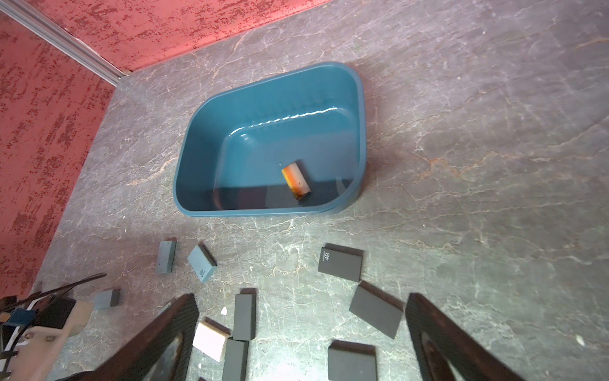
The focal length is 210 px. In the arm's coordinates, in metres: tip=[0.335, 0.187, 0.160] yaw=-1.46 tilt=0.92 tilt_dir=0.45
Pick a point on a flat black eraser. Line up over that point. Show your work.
Flat black eraser: at (341, 264)
Going straight down, the gripper lands at: (356, 293)
Gap right in the image ≈ -0.013 m
Gap up in the image ≈ 0.026 m
Image right, in the arm's axes = (cos(yaw), sin(yaw)) = (cos(-1.46), sin(-1.46)) = (0.111, -0.994)
Image up, in the arm's axes = (-sin(yaw), cos(yaw)) = (0.994, 0.111)
Move = gap right × image right + gap up × image up = -0.013 × (0.111, -0.994) + 0.026 × (0.994, 0.111) = (0.024, 0.016) m
New position = tip + move = (0.335, 0.187) + (0.024, 0.016) = (0.359, 0.203) m
Distance to move = √(0.024² + 0.016²) = 0.029 m
Already lined up (within 0.02 m)? 0.029 ≥ 0.02, so no
